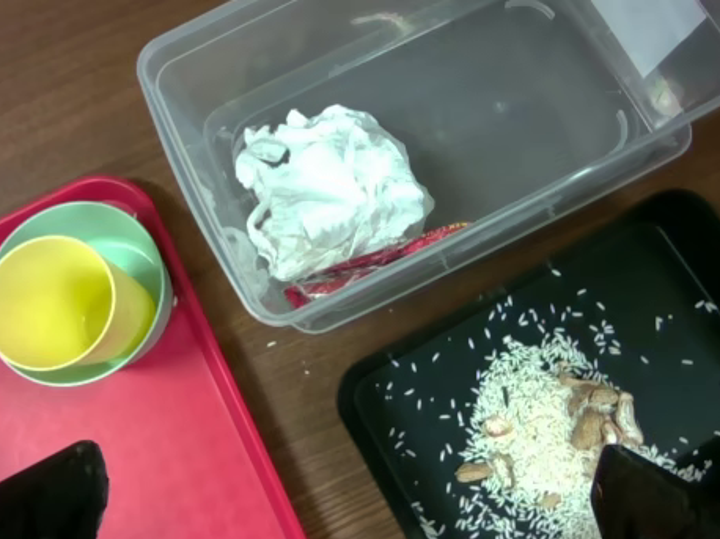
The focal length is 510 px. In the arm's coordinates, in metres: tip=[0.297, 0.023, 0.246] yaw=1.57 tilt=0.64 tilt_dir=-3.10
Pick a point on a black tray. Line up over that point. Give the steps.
Black tray: at (662, 261)
Going straight down, the gripper lands at: (363, 411)
Error right in the image ≈ 0.207 m
Error up in the image ≈ 0.102 m
Image right, in the arm's axes = (cos(yaw), sin(yaw)) = (cos(1.57), sin(1.57)) = (0.001, 1.000)
Image up, in the arm's axes = (-sin(yaw), cos(yaw)) = (-1.000, 0.001)
Move = error right * image right + error up * image up = 0.207 * (0.001, 1.000) + 0.102 * (-1.000, 0.001) = (-0.102, 0.207) m
Target = tip + move = (0.297, 0.023) + (-0.102, 0.207) = (0.195, 0.230) m
Distance to move = sqrt((-0.102)^2 + 0.207^2) = 0.231 m
Lined up before moving (within 0.02 m)? 0.231 >= 0.02, so no
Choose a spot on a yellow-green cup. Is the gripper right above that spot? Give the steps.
Yellow-green cup: at (65, 307)
Going straight down, the gripper lands at: (363, 411)
Error right in the image ≈ -0.195 m
Error up in the image ≈ 0.066 m
Image right, in the arm's axes = (cos(yaw), sin(yaw)) = (cos(1.57), sin(1.57)) = (0.001, 1.000)
Image up, in the arm's axes = (-sin(yaw), cos(yaw)) = (-1.000, 0.001)
Move = error right * image right + error up * image up = -0.195 * (0.001, 1.000) + 0.066 * (-1.000, 0.001) = (-0.066, -0.195) m
Target = tip + move = (0.297, 0.023) + (-0.066, -0.195) = (0.231, -0.172) m
Distance to move = sqrt((-0.066)^2 + (-0.195)^2) = 0.206 m
Lined up (within 0.02 m)? 0.206 >= 0.02, so no
